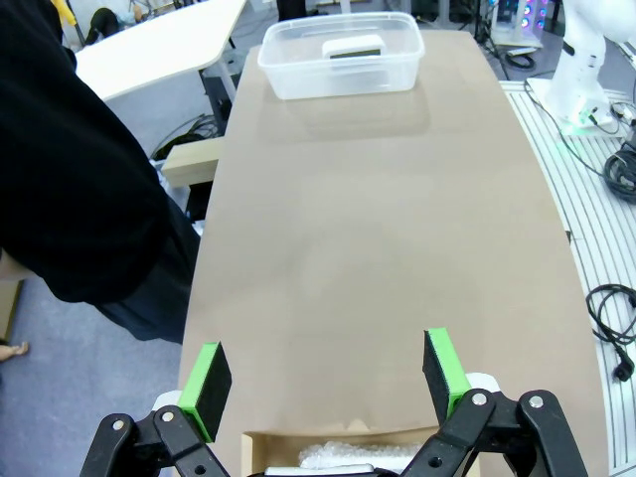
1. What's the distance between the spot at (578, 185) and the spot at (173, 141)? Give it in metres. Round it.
Around 2.01 m.
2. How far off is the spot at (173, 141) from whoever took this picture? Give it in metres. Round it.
Somewhere near 1.96 m.
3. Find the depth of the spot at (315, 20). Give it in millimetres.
I'd estimate 714 mm.
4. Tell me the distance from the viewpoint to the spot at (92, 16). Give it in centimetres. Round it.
Depth: 307 cm.
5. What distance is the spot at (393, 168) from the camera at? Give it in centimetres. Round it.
About 59 cm.
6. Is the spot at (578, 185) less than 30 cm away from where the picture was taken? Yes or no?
No
